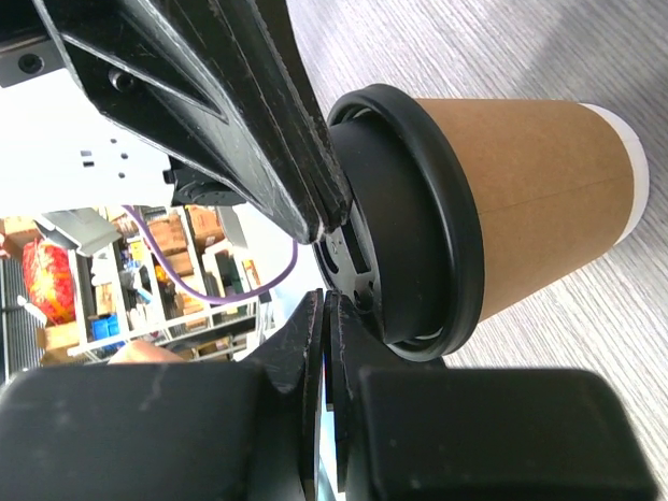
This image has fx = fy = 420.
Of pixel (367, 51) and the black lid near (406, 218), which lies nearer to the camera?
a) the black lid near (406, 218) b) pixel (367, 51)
a
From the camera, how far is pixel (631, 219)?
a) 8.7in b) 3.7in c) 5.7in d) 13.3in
c
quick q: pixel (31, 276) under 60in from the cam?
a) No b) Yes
a
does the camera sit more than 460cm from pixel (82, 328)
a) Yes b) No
b
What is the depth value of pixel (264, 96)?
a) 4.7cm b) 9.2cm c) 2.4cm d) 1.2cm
b
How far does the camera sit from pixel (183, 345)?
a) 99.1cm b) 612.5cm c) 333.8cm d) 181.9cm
c
